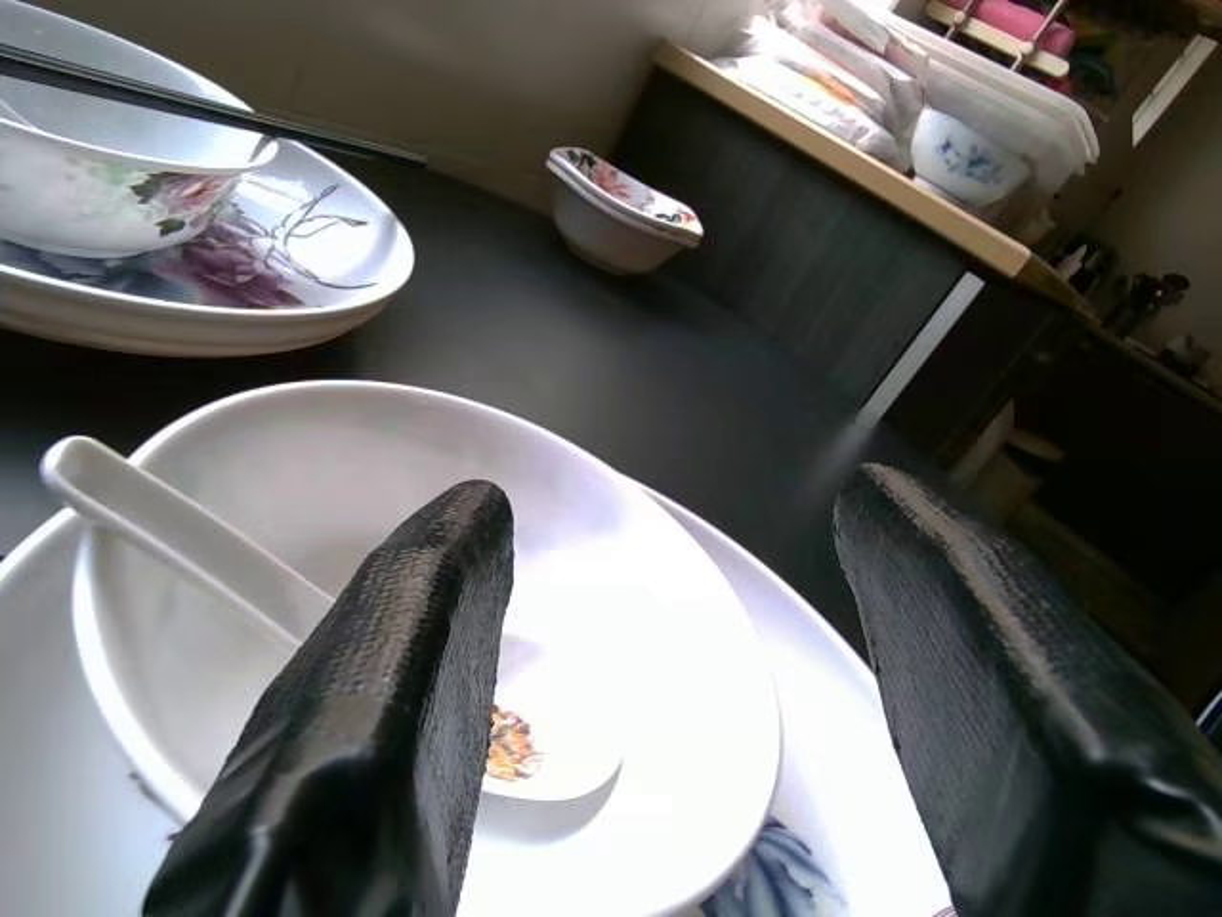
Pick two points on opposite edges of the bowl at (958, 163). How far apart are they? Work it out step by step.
Actual span ≈ 10.0 cm
Opposite edges: (913, 138), (1011, 194)
Span in the image = √((1011 − 913)² + (194 − 138)²) = 113 px
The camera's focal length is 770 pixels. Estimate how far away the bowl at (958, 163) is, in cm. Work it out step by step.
Depth = focal length × actual span / span in the image = 770 × 10.0 / 113 = 68.1 cm
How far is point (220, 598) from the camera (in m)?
0.139
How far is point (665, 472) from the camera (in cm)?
35.6
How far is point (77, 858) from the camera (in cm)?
11.3
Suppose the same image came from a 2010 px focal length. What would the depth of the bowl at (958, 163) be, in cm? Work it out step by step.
Depth = focal length × actual span / span in the image = 2010 × 10.0 / 113 = 177.9 cm
